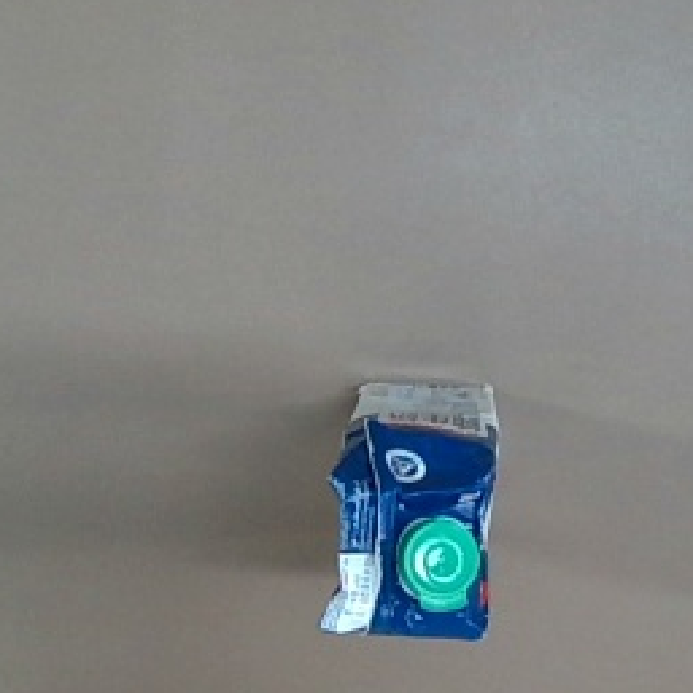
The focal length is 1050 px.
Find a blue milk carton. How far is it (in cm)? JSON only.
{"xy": [419, 467], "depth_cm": 41.9}
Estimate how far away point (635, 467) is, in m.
0.603
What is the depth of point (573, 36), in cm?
56.7
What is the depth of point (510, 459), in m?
0.603
